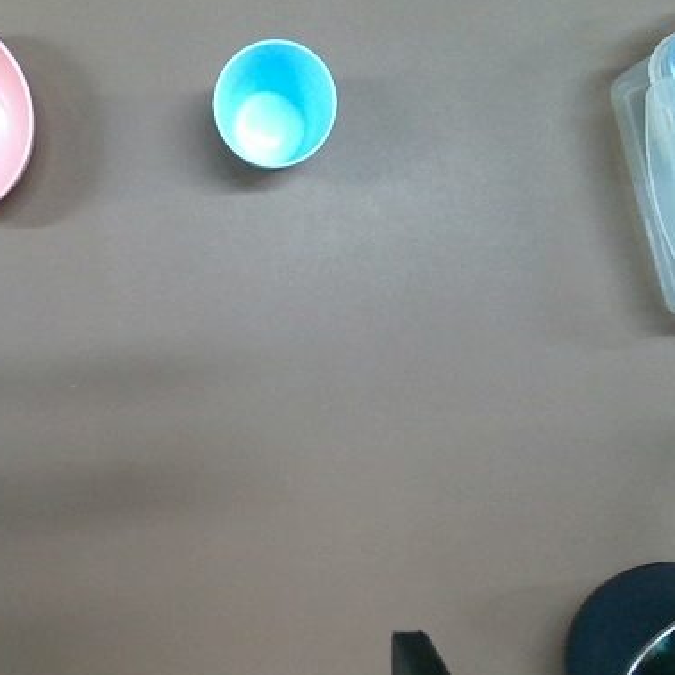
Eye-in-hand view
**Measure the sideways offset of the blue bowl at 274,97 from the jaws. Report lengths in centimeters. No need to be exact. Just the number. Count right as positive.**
4

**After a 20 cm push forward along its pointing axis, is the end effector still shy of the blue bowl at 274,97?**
yes

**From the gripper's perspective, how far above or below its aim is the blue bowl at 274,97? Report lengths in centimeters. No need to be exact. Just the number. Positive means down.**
-23

